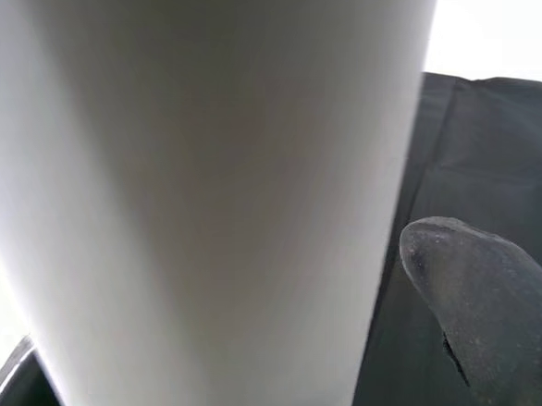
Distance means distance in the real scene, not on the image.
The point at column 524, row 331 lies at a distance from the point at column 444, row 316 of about 0.7 inches.
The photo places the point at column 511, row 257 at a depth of 2.8 inches.
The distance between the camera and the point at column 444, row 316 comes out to 3.1 inches.
